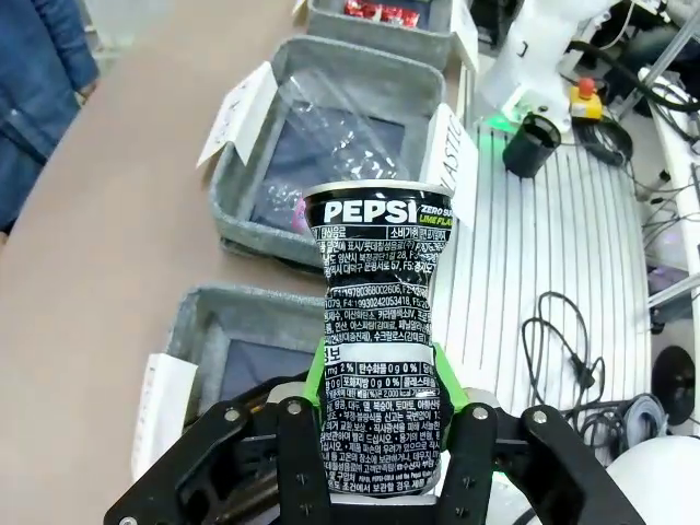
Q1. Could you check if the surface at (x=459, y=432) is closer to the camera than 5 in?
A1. Yes

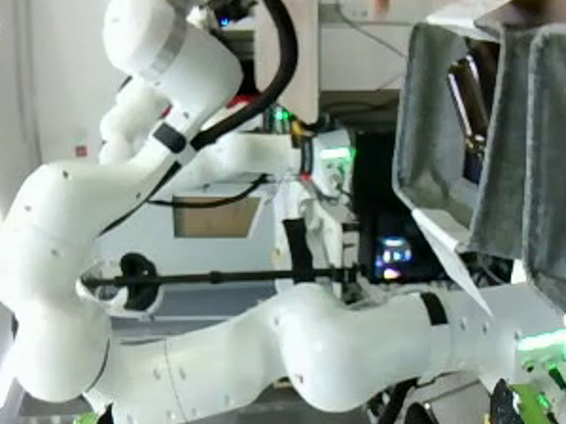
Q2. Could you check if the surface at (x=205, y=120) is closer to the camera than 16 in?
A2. No

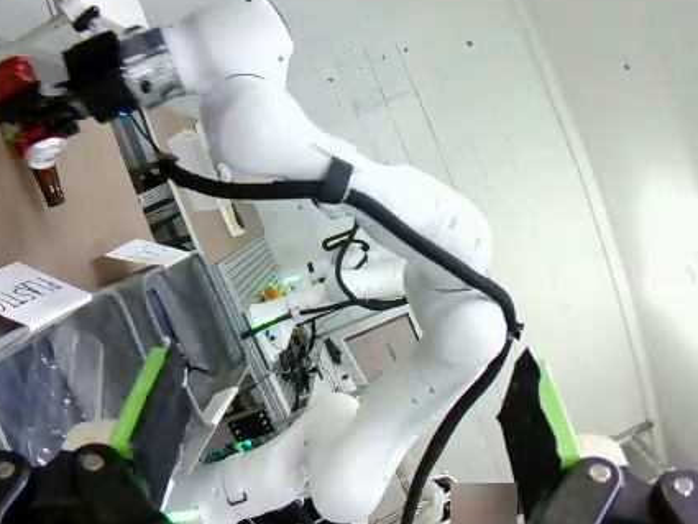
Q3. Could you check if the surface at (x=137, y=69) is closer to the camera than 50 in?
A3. Yes

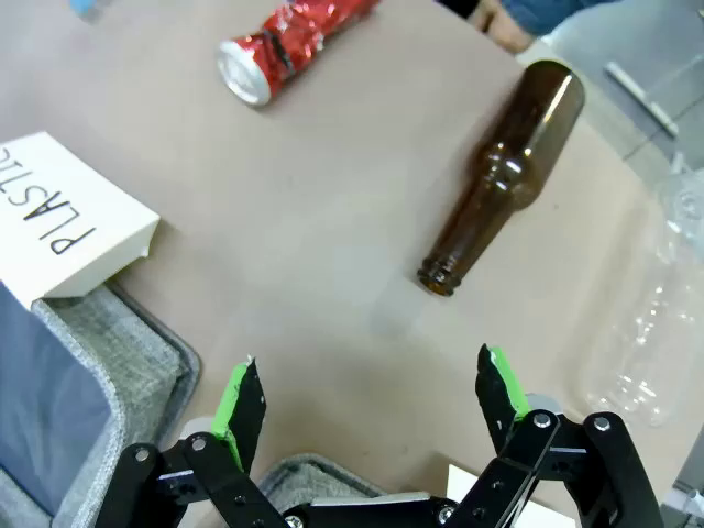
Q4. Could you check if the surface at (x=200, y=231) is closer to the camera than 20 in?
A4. Yes

